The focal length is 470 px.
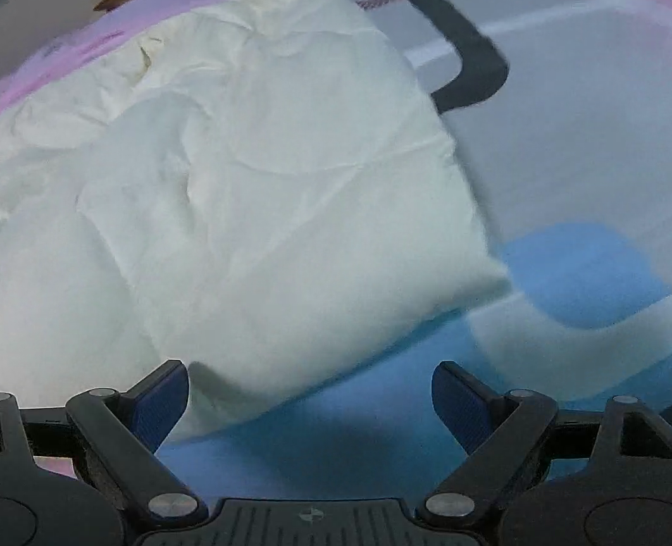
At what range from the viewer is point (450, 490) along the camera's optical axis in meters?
0.064

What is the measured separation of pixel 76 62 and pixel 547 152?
0.665 meters

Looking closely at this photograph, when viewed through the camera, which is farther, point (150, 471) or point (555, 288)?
point (555, 288)

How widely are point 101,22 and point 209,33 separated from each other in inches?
23.02

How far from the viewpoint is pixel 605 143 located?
210mm

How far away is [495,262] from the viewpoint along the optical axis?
0.555 ft

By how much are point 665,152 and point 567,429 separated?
191 mm

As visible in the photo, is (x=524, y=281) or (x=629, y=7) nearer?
(x=524, y=281)

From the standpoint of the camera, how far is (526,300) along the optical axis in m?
0.175

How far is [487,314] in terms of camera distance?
17.3 centimetres

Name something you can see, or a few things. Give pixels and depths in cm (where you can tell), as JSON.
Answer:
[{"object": "bed", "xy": [629, 121], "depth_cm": 21.3}, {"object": "cream cloth", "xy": [199, 172]}]

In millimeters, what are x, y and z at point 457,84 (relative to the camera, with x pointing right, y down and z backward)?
(76, -114, -267)

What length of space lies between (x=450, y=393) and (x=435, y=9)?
1.072 ft

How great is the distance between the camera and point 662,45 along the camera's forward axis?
0.241 metres

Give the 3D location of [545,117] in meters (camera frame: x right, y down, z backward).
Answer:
(0.116, -0.084, -0.232)

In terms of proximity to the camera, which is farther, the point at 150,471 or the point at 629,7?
the point at 629,7

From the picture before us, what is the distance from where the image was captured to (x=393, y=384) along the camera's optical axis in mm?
165

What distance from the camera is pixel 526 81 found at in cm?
25.3
